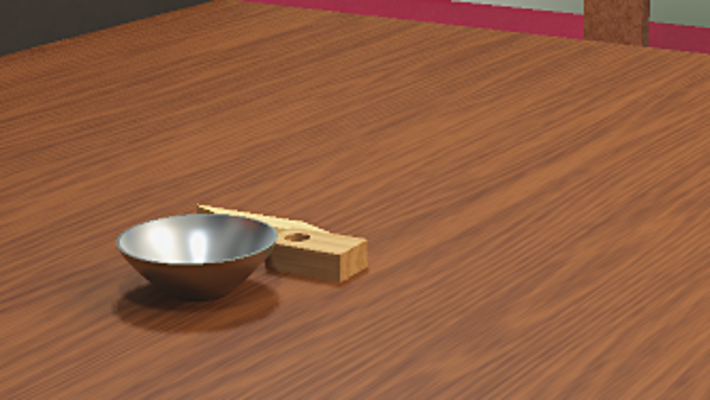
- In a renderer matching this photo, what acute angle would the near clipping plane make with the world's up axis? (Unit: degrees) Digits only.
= 17
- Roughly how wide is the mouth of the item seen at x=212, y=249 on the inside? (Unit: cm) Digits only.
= 10
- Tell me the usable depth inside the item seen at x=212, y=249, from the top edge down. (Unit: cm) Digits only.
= 4
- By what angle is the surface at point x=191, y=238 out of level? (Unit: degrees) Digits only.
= 51
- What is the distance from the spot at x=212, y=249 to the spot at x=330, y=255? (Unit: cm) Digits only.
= 8
